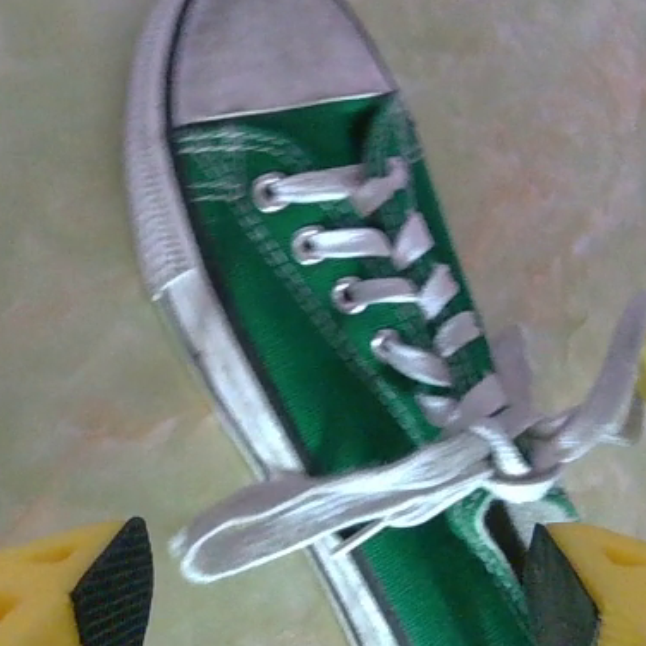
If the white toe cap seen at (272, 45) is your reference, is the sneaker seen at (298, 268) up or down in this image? down
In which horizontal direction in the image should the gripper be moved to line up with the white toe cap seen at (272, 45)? left
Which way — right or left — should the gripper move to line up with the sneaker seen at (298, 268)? left
